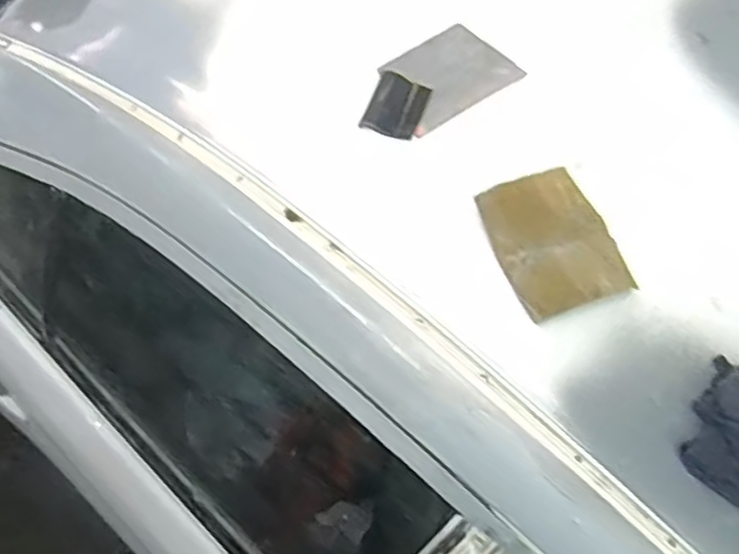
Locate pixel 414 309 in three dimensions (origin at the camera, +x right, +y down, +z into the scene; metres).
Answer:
(0.041, 0.031, 0.675)

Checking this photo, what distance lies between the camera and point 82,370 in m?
0.94

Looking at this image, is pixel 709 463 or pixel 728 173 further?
pixel 728 173

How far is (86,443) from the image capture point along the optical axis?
1.09 m

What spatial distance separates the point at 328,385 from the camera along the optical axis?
2.242ft

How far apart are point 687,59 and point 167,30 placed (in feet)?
1.88

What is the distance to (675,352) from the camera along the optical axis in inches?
25.59

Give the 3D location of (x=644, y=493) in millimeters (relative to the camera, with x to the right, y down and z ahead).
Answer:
(238, 191, 645)

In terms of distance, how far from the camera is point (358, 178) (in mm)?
707

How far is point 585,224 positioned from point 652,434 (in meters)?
0.20

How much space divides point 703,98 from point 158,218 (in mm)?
585

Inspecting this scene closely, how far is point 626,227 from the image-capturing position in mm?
704

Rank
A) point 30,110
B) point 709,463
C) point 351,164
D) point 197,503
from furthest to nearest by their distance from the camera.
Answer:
point 197,503 > point 30,110 > point 351,164 > point 709,463

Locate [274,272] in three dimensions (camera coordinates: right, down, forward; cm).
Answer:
(-9.3, -0.5, 66.6)

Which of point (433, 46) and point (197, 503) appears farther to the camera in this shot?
point (197, 503)

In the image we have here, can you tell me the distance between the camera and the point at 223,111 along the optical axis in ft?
2.39

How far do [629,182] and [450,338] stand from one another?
0.24 meters

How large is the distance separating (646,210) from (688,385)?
177 millimetres

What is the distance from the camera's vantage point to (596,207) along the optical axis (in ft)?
2.33

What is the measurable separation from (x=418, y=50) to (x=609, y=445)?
1.447 ft

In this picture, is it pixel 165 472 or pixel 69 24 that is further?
pixel 165 472

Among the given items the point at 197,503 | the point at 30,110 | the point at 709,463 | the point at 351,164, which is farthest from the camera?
the point at 197,503

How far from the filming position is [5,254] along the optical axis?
3.077 feet
